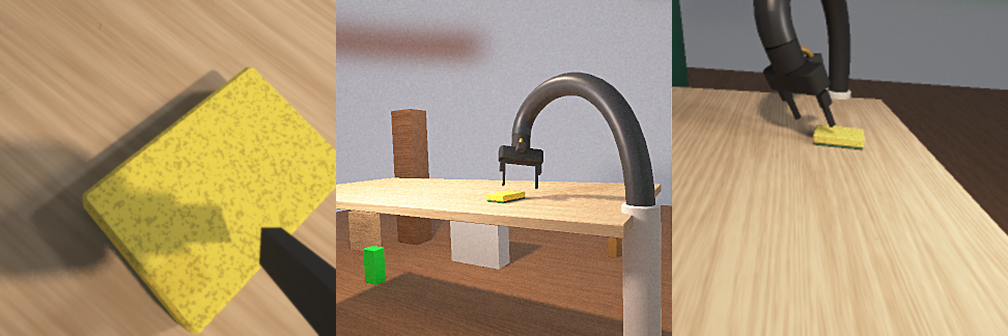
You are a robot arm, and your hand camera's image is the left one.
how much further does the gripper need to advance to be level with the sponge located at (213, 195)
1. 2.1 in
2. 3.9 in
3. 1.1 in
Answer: 3
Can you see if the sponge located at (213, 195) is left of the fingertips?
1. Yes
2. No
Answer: 2
